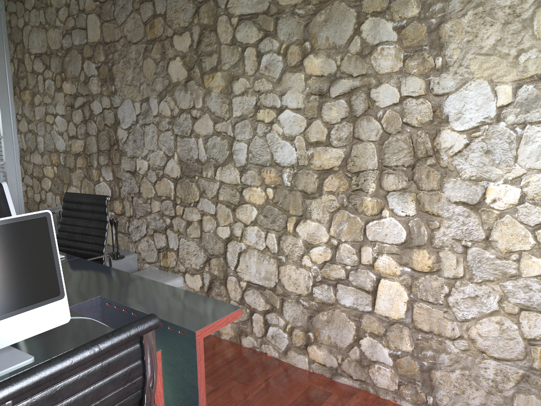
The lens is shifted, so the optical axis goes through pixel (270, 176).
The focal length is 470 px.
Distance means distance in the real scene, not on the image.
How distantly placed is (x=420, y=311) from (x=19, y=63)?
13.9 ft

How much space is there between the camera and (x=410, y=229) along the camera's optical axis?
233 centimetres

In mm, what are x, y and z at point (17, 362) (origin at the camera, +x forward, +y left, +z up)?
(1561, 844, -619)

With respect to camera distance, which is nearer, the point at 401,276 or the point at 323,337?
the point at 401,276

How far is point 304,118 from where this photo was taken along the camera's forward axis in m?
2.62

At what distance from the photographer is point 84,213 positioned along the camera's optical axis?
10.4ft

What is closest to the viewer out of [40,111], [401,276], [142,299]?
[142,299]

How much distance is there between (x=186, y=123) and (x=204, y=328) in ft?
5.66

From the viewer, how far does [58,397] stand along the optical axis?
107cm

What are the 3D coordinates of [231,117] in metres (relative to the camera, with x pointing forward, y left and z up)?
(2.95, 0.25, 0.37)

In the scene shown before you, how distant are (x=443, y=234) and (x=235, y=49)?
1.60 meters

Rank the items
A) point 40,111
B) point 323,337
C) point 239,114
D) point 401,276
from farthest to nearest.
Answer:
point 40,111
point 239,114
point 323,337
point 401,276

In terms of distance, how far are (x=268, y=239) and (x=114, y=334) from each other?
178 centimetres

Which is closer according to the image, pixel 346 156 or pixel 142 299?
pixel 142 299

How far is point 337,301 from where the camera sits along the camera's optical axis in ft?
8.68

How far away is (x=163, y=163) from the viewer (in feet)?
11.2

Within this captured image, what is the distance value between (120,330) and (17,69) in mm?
4249

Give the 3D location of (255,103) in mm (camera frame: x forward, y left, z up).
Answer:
(2827, 91, 441)

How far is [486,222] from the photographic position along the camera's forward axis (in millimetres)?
2107

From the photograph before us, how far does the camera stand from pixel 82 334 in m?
1.77

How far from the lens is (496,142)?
6.69 feet

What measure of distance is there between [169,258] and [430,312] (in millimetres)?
1937

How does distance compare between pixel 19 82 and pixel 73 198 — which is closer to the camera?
pixel 73 198
